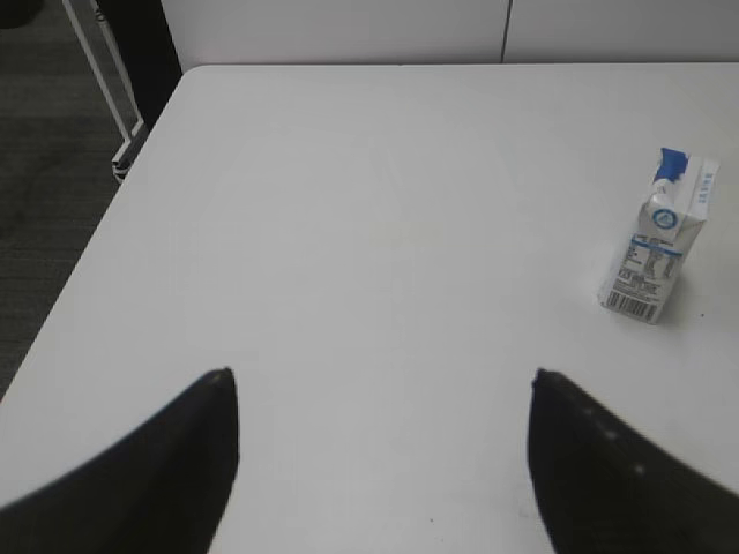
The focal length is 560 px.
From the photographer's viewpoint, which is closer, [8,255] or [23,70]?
[8,255]

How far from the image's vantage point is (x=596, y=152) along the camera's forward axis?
560mm

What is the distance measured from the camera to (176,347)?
0.418m

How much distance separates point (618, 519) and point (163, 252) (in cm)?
45.8

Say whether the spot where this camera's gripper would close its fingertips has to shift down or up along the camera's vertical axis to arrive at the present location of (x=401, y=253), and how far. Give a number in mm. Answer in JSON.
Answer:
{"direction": "up", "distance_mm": 39}

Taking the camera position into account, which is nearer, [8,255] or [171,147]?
[171,147]

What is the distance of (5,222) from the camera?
1.540m

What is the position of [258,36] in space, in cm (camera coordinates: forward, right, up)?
(67.3, -13.6, 26.6)

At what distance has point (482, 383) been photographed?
0.391 meters

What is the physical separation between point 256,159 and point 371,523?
14.32 inches

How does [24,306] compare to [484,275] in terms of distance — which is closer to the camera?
[484,275]

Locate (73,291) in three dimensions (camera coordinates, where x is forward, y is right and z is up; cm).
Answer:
(45.7, -24.0, -2.4)

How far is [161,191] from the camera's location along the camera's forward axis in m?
0.538

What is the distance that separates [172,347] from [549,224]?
0.324 meters

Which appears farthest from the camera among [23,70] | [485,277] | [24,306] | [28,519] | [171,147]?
[23,70]

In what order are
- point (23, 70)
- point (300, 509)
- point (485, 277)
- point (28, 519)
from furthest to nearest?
1. point (23, 70)
2. point (485, 277)
3. point (300, 509)
4. point (28, 519)

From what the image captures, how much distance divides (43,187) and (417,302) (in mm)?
1562

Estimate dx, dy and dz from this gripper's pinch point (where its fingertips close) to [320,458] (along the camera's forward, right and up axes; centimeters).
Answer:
(23.8, -3.5, -9.2)

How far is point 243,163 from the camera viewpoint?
564 mm

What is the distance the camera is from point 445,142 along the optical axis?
0.579 metres

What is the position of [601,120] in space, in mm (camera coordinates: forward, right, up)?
(595, 238, 147)

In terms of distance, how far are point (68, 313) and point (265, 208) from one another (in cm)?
18.0

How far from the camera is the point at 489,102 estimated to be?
0.626 meters

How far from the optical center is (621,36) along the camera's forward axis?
0.660 meters

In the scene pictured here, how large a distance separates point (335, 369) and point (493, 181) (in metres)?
0.247

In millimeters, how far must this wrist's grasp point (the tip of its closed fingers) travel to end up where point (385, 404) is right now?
270

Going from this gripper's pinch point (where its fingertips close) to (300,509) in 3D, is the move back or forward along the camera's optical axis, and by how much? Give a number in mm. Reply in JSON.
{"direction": "forward", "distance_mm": 218}
